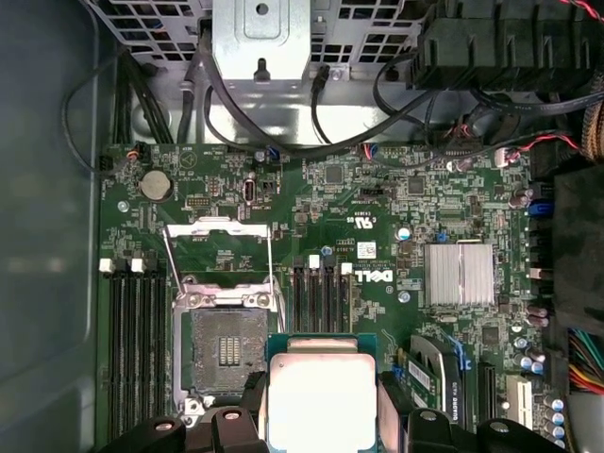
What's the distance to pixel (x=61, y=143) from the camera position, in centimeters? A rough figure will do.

It's roughly 22 centimeters from the lens.

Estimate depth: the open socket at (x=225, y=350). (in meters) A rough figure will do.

It's 0.25 meters away.

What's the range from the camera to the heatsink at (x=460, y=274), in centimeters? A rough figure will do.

About 26 centimeters.

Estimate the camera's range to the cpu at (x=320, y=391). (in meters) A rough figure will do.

Somewhere near 0.15 meters.

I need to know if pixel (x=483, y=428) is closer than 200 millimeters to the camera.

Yes

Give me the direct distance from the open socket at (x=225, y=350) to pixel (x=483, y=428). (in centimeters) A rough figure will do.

I get 18 centimeters.

